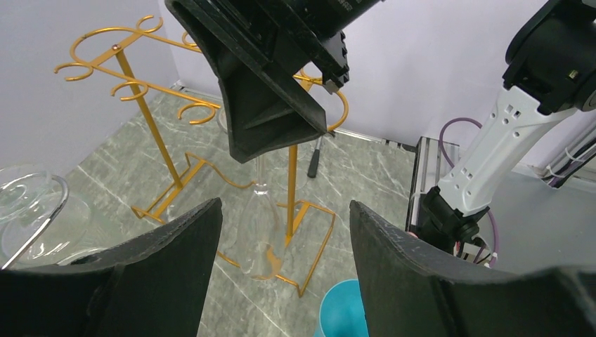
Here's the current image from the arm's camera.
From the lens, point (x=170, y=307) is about 90 millimetres away.
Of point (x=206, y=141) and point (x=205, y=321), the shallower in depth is point (x=205, y=321).
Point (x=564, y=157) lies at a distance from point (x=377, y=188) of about 405 millimetres.
